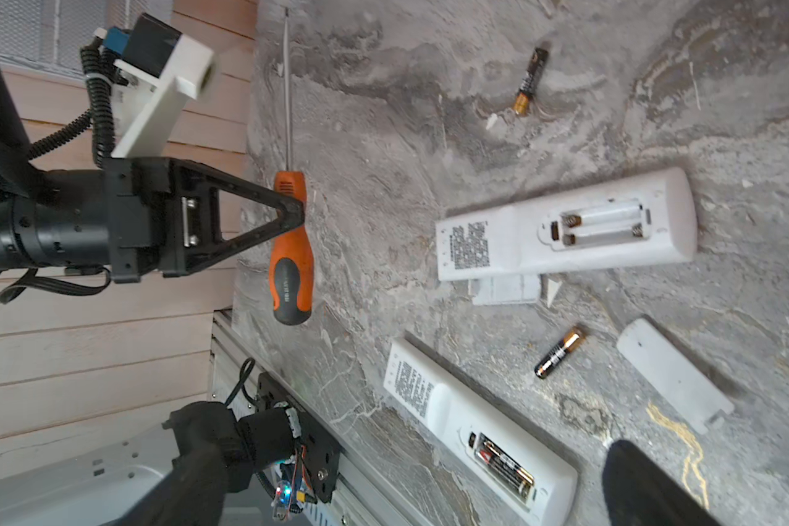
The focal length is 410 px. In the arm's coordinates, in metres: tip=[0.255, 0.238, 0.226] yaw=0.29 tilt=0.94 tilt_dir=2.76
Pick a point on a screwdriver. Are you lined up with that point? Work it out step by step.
Screwdriver: at (291, 261)
Going straight down, the gripper lands at: (671, 340)
Error right in the picture ≈ -0.192 m
Error up in the picture ≈ 0.044 m
Picture right, in the arm's axes = (cos(yaw), sin(yaw)) = (cos(0.29), sin(0.29)) = (0.958, 0.286)
Picture up, in the arm's axes = (-sin(yaw), cos(yaw)) = (-0.286, 0.958)
Move = error right · picture right + error up · picture up = -0.192 · (0.958, 0.286) + 0.044 · (-0.286, 0.958) = (-0.197, -0.013) m
New position = tip + move = (0.255, 0.238) + (-0.197, -0.013) = (0.058, 0.225) m
Length of the move = √((-0.197)² + (-0.013)²) = 0.197 m
Lined up (within 0.02 m)? 0.197 ≥ 0.02, so no
